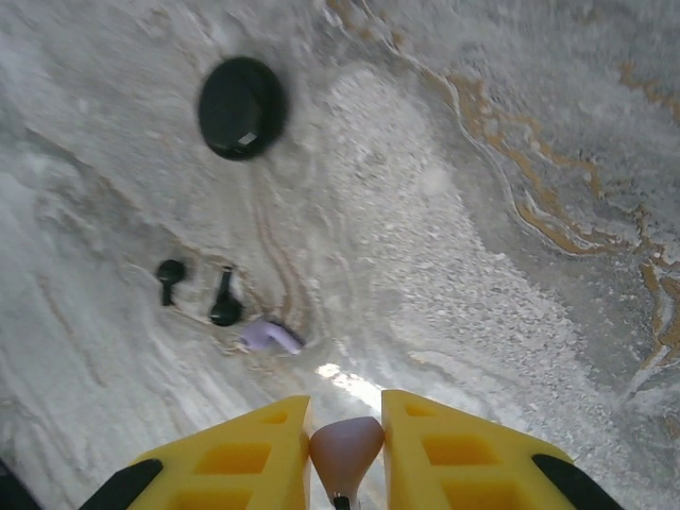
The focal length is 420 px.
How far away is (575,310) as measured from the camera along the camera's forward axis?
146mm

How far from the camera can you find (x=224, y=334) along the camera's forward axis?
0.238 metres

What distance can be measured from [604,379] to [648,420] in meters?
0.017

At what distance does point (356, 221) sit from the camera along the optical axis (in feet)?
0.617

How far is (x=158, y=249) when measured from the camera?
0.858ft

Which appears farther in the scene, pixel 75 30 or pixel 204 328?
pixel 75 30

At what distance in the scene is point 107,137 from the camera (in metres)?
0.279

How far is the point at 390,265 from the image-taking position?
182mm

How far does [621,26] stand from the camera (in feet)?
0.434

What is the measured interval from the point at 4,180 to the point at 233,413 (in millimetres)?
307

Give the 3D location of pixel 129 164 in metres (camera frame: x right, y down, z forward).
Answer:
(-0.139, -0.060, 0.269)

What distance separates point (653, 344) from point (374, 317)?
4.04 inches

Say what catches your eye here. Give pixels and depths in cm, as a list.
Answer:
- lilac earbud [345, 446]: 8.7 cm

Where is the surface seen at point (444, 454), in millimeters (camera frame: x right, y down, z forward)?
(18, 34, 71)

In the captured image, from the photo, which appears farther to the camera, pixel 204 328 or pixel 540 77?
pixel 204 328

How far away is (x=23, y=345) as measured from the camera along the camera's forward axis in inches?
14.69

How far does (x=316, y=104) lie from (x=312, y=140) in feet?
0.054

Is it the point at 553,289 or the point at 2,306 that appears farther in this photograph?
the point at 2,306
